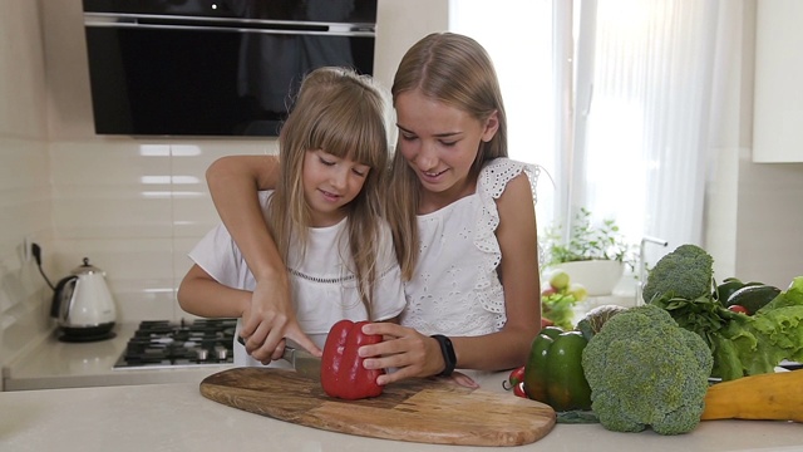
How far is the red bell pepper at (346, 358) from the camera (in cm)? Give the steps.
Edge pixels: (350, 320), (350, 400)
True size ≈ 9.7 cm
Size in the image = 400 - 320 = 80 px
Focal length ≈ 780 px
Depth = focal length · true size / size in the image = 780 · 9.7 / 80 = 94.6 cm
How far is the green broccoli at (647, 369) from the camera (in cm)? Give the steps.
Edge pixels: (581, 361), (713, 361)
True size ≈ 13.9 cm
Size in the image = 713 - 581 = 132 px
Depth = focal length · true size / size in the image = 780 · 13.9 / 132 = 82.1 cm
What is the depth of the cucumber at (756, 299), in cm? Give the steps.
Edge pixels: (726, 302), (780, 290)
True size ≈ 7.5 cm
Size in the image = √((780 - 726)² + (302 - 290)²) = 55 px
Depth = focal length · true size / size in the image = 780 · 7.5 / 55 = 106.4 cm
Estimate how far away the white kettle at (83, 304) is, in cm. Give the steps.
Edge pixels: (85, 257), (85, 341)
True size ≈ 24.4 cm
Size in the image = 341 - 257 = 84 px
Depth = focal length · true size / size in the image = 780 · 24.4 / 84 = 226.6 cm
